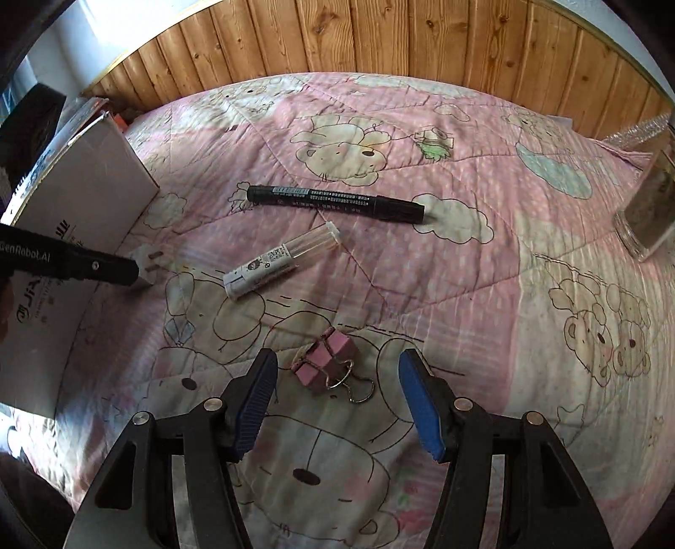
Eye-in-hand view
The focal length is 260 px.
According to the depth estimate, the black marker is sixteen centimetres from the camera.
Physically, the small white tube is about eight centimetres in length.
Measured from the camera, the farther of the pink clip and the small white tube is the small white tube.
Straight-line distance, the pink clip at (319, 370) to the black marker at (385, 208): eleven centimetres.
